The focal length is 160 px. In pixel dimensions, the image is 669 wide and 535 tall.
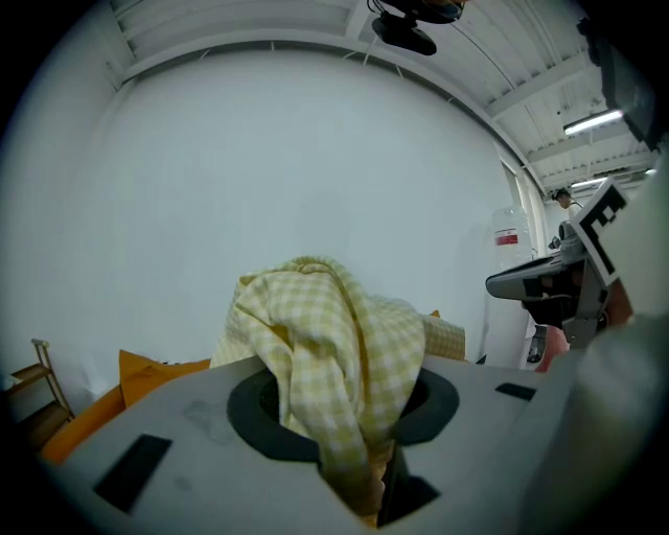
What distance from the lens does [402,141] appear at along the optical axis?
2.401 feet

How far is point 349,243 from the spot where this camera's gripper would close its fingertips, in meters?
0.552

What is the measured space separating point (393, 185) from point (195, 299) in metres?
0.988

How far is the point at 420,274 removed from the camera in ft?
2.440

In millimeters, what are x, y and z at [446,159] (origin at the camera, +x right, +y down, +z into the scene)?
(767, -751, 836)

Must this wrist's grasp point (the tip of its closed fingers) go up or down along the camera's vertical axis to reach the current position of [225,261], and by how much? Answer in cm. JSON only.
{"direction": "up", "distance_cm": 7.3}

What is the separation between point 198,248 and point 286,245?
0.340 meters

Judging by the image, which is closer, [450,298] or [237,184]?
[237,184]

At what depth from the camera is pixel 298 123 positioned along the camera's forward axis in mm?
571

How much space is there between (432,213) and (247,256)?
36.49 inches

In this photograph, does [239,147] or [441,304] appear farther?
[441,304]

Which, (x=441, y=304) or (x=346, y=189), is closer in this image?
(x=346, y=189)

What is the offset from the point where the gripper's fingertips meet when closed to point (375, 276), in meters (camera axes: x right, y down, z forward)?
(0.162, -0.013, 0.561)

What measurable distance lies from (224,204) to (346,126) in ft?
2.232

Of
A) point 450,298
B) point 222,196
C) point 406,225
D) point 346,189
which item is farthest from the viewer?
point 450,298

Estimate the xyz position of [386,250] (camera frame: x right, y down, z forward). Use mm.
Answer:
(224, -76, 689)

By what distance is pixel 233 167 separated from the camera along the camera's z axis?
1.646ft

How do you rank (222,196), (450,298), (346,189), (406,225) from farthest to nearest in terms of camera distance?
1. (450,298)
2. (406,225)
3. (346,189)
4. (222,196)

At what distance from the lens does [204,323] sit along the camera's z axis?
18.54 inches

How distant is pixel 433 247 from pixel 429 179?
0.408 meters

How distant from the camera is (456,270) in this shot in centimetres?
82.7

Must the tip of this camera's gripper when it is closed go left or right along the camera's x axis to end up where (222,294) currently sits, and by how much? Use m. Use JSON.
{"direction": "left", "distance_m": 0.424}

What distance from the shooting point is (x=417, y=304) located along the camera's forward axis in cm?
73.6

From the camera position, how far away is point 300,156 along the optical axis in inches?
22.81

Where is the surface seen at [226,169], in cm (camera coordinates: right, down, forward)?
(-43.8, -38.8, 49.3)

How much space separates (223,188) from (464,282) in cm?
137.3

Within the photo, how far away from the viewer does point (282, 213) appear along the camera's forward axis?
56.4 cm
